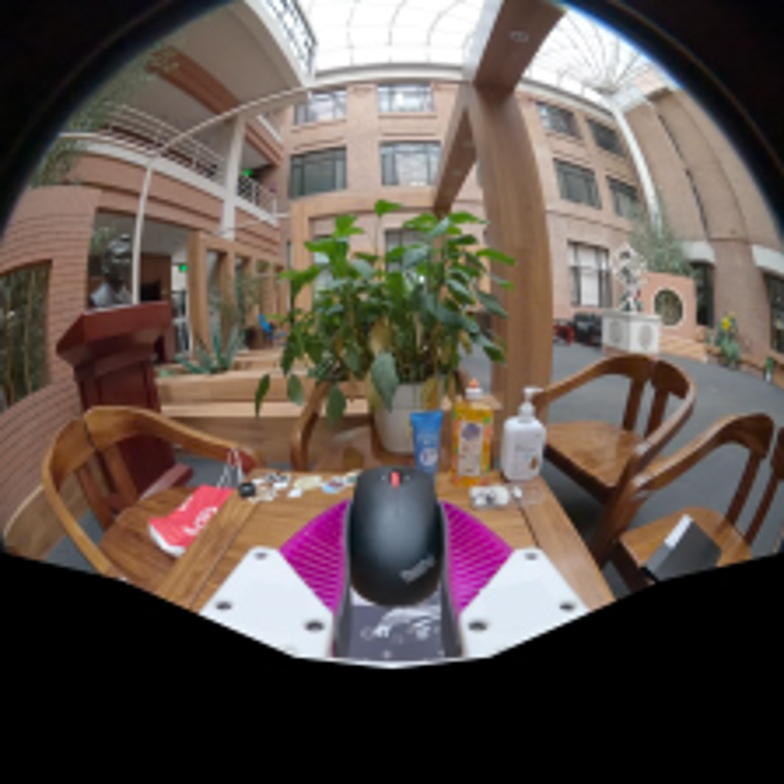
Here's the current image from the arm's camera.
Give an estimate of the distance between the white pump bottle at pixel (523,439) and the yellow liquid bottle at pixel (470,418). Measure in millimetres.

124

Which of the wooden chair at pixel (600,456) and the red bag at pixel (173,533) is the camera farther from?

wooden chair

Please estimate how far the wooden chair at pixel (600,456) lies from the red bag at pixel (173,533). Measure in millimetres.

1395

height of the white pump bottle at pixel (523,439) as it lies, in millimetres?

135

